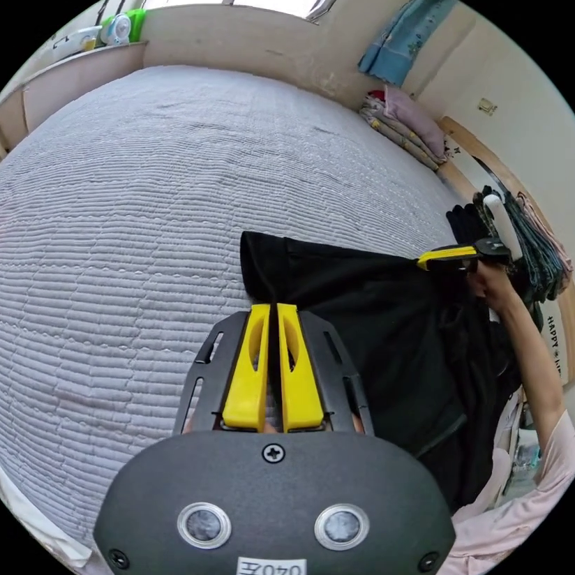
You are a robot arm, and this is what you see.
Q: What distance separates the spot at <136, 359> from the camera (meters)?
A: 0.135 meters.
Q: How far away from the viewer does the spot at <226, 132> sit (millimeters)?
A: I'd estimate 361 millimeters.
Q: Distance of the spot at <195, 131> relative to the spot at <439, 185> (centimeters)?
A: The distance is about 167.4 centimeters.
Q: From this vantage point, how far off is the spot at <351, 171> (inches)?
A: I'd estimate 19.1 inches.
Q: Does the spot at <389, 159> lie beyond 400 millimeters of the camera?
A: yes
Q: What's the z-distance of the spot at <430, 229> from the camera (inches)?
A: 22.1 inches, roughly.
